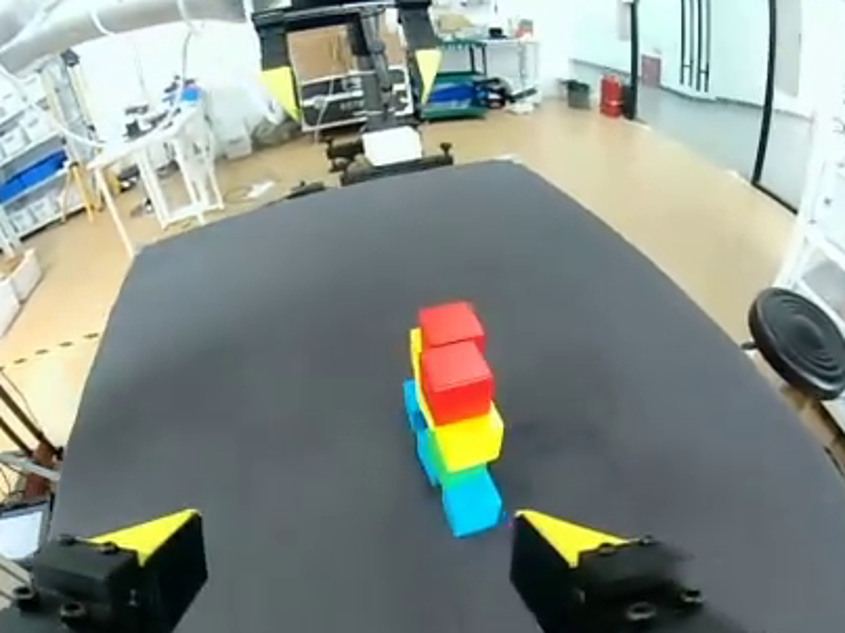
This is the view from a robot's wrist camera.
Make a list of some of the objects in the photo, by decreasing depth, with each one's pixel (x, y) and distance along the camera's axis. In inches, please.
white storage bin: [240, 145], 145.2 in
black trash can: [579, 93], 139.5 in
red fire extinguisher: [611, 89], 129.6 in
white storage bin: [26, 277], 94.5 in
blue cube: [428, 457], 11.5 in
blue cube: [472, 504], 10.1 in
red cube: [449, 323], 9.4 in
yellow cube: [477, 441], 8.9 in
red cube: [458, 384], 8.2 in

